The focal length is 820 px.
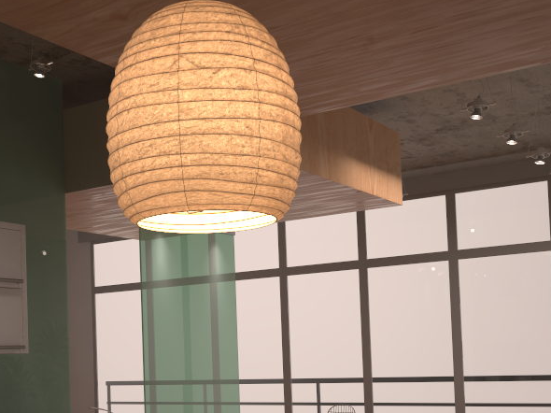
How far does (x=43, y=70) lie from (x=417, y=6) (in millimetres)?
1986

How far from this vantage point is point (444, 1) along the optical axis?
10.9 ft

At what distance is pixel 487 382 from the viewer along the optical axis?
836 cm

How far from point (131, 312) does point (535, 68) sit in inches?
256

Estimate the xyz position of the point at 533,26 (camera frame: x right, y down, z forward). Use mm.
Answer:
(1062, -729, 3622)

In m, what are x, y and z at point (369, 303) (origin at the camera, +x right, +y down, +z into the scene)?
(1.04, 1.07, 9.14)

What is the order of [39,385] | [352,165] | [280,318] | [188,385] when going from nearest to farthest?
[39,385]
[352,165]
[188,385]
[280,318]

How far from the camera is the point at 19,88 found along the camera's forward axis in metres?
5.38

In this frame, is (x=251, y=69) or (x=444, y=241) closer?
(x=251, y=69)

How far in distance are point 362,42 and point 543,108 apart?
3.82 meters

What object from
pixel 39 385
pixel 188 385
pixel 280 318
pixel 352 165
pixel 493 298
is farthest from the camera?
pixel 280 318

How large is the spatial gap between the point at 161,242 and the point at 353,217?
3385 mm

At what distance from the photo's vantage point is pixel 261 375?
31.8 feet

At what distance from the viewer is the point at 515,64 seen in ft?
13.4

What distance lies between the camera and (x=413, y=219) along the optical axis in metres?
9.02

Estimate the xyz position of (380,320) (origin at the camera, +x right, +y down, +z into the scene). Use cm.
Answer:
(115, 124, 904)

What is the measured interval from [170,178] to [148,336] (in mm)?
4793

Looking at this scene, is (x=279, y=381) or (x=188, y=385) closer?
(x=188, y=385)

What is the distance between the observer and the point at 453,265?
28.6ft

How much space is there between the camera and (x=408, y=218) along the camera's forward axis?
9.04 m

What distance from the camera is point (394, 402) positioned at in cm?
882

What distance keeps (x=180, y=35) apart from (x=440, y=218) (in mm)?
7483

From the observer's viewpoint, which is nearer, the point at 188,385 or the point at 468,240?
the point at 188,385
